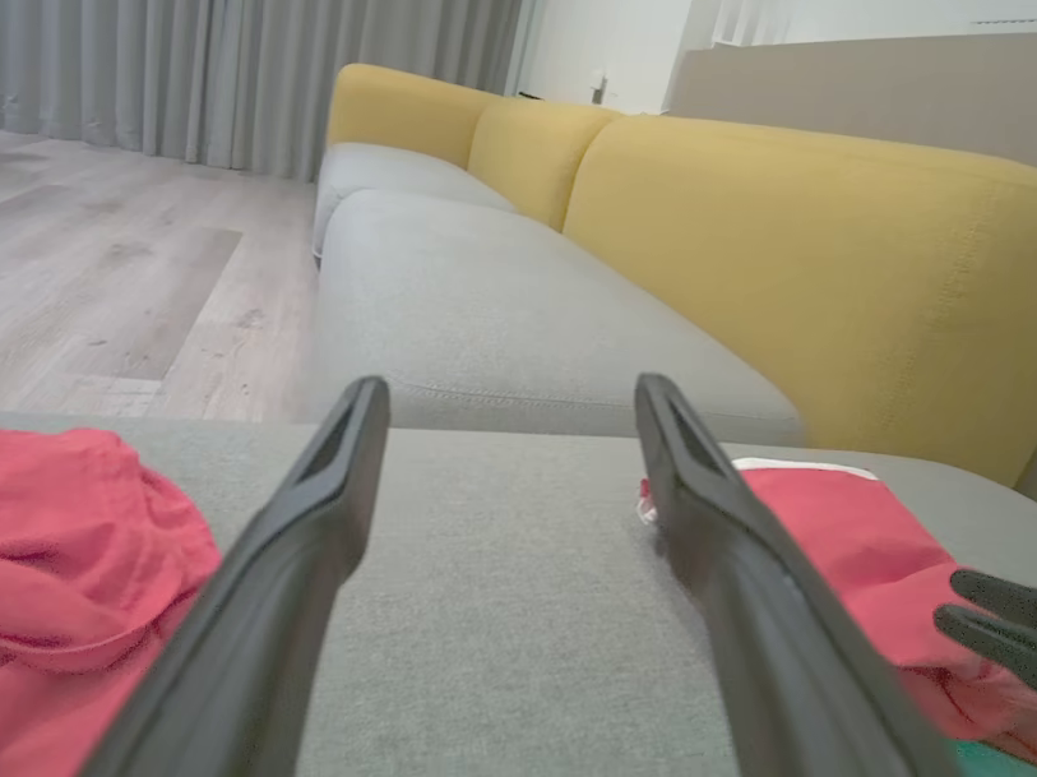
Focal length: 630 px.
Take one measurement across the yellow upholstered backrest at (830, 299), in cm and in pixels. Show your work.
Actual span ~ 41.1 cm
Endpoints: (806, 425), (862, 139)
Span in pixels = sqrt((862 - 806)**2 + (425 - 139)**2) = 291 px
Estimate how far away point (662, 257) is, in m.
1.20
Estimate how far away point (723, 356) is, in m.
0.87
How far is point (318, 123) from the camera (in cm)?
332.1
